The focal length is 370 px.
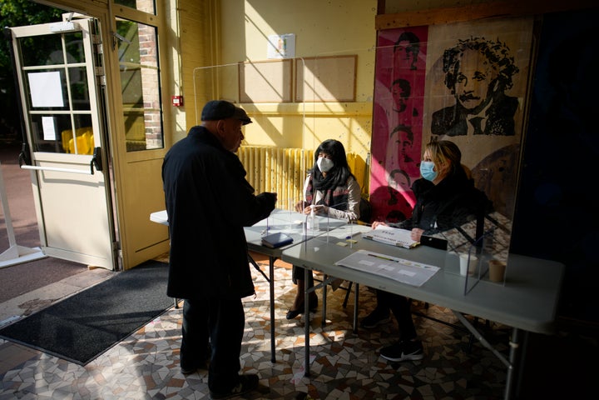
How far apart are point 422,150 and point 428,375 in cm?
178

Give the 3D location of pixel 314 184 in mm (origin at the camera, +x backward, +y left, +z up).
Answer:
(-2898, -119, 119)

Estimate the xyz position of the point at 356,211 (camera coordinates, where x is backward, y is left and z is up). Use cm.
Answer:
(-282, -43, -8)

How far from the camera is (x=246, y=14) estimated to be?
3982 millimetres

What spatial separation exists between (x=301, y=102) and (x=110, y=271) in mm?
2474

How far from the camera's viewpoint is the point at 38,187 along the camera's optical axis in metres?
3.73

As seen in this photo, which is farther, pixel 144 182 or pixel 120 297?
pixel 144 182

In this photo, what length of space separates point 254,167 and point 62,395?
2.60m

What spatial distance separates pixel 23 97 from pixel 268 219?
2.76 m

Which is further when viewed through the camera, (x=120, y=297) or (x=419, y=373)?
(x=120, y=297)

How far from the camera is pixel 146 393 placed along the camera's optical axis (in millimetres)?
2006

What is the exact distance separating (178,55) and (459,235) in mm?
3287

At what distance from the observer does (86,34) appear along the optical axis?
315 centimetres

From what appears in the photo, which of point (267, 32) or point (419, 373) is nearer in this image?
point (419, 373)

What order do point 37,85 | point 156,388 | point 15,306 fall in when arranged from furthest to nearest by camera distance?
point 37,85 → point 15,306 → point 156,388

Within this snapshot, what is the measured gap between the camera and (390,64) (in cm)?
315

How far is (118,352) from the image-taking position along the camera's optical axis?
2.35 metres

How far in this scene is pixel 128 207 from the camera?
11.6ft

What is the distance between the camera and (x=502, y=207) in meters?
2.76

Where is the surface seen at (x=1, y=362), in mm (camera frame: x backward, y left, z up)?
(-2250, 1791, -977)

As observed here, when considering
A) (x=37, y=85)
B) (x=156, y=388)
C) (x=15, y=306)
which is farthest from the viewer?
(x=37, y=85)

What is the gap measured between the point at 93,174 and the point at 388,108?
2.69 metres

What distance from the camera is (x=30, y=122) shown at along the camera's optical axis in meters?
3.56
